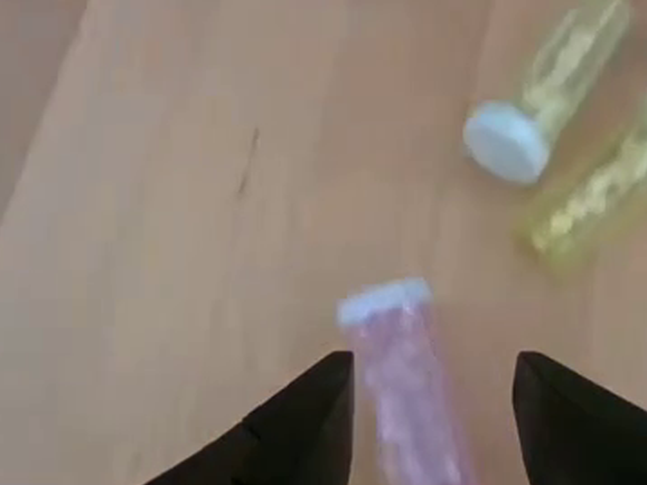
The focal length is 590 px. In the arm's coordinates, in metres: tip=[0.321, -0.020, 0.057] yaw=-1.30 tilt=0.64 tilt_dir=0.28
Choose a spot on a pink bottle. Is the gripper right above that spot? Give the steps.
Pink bottle: pixel (412, 402)
Spot straight below the gripper: (420, 408)
Offset right in the image ≈ -0.003 m
Offset up in the image ≈ 0.002 m
Image right, in the arm's axes = (cos(yaw), sin(yaw)) = (cos(-1.30), sin(-1.30)) = (0.267, -0.964)
Image up, in the arm's axes = (-sin(yaw), cos(yaw)) = (0.964, 0.267)
Move = offset right × image right + offset up × image up = -0.003 × (0.267, -0.964) + 0.002 × (0.964, 0.267) = (0.001, 0.003) m
New position = tip + move = (0.321, -0.020) + (0.001, 0.003) = (0.322, -0.017) m
Length of the move = √(0.001² + 0.003²) = 0.003 m
Lined up (within 0.02 m)? 0.003 < 0.02, so yes
